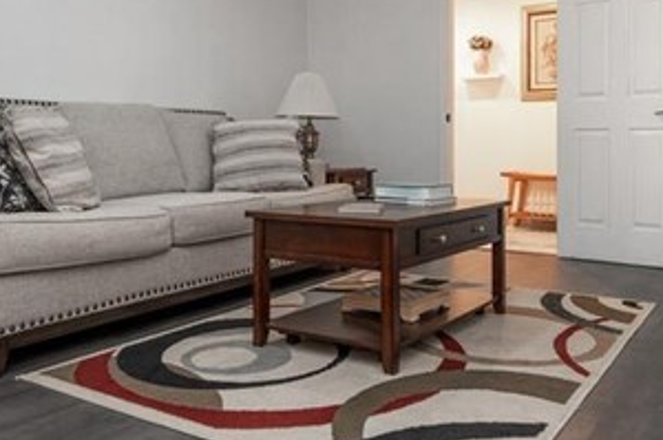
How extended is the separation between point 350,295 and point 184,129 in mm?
1785

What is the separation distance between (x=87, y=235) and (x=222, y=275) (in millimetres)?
796

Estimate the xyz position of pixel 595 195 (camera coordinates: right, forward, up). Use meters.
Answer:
(1.64, 4.27, 0.15)

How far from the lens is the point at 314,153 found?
184 inches

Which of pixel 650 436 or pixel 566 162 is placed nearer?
pixel 650 436

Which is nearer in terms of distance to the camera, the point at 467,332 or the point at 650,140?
the point at 467,332

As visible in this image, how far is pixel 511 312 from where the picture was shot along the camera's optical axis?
114 inches

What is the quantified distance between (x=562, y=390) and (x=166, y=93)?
3.04 meters

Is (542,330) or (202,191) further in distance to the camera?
(202,191)

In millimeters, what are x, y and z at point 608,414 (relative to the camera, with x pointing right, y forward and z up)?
(729, 1797, -511)

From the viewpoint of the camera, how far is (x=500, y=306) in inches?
113

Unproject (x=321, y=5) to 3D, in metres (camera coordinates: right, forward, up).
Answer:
(-0.08, 5.37, 1.66)

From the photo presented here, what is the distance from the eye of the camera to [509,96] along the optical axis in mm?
6765

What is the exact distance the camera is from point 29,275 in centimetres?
225

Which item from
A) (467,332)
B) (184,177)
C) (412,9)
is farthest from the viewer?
(412,9)

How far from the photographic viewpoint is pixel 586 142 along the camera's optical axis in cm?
430

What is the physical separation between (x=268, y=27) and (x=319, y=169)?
1.46 metres

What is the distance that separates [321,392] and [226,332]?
2.49ft

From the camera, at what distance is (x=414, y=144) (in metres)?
5.00

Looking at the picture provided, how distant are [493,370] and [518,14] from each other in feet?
17.3

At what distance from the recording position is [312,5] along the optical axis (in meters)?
5.41

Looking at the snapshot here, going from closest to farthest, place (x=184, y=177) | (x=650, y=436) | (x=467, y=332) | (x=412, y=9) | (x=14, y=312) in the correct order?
(x=650, y=436)
(x=14, y=312)
(x=467, y=332)
(x=184, y=177)
(x=412, y=9)

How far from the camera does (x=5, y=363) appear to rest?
2199 mm
